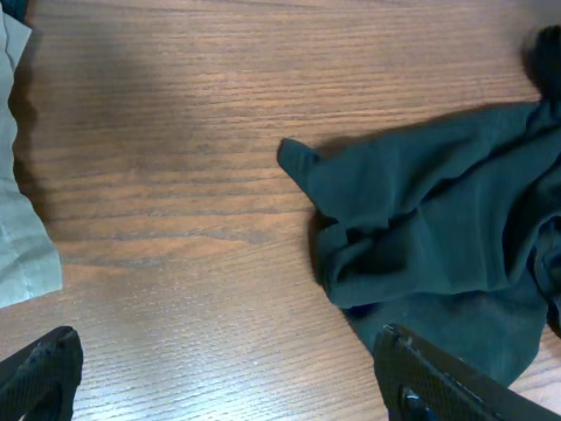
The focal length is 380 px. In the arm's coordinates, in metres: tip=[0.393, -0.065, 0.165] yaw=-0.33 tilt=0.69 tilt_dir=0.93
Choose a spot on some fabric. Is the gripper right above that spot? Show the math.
Fabric: at (456, 202)
Spot straight below the gripper: (165, 308)
Error right in the picture: about 0.230 m
Error up in the picture: about 0.084 m
Picture right, in the arm's axes = (cos(yaw), sin(yaw)) = (cos(-0.33), sin(-0.33)) = (0.946, -0.324)
Picture up, in the arm's axes = (-sin(yaw), cos(yaw)) = (0.324, 0.946)
Move = error right * picture right + error up * picture up = 0.230 * (0.946, -0.324) + 0.084 * (0.324, 0.946) = (0.245, 0.005) m
Goal = tip + move = (0.393, -0.065) + (0.245, 0.005) = (0.638, -0.060) m
Distance to move = sqrt(0.245^2 + 0.005^2) = 0.245 m
Lined up (within 0.02 m)? 0.245 >= 0.02, so no
